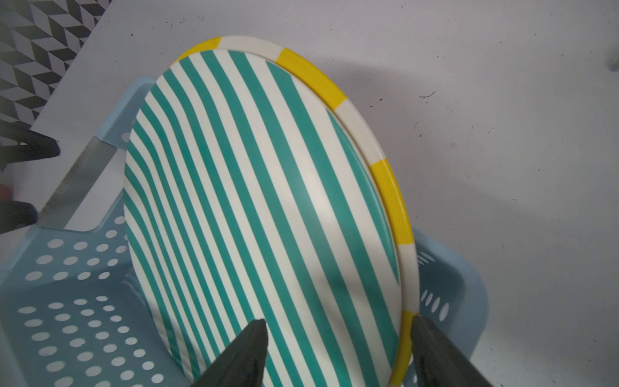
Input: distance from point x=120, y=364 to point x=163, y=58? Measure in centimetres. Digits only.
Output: 34.7
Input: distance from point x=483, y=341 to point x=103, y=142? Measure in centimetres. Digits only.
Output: 33.8
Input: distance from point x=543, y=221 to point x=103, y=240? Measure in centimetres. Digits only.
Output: 38.7
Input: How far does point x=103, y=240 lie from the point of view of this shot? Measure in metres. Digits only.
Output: 0.215
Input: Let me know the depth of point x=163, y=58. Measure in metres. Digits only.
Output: 0.312
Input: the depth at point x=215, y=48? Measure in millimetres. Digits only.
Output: 107
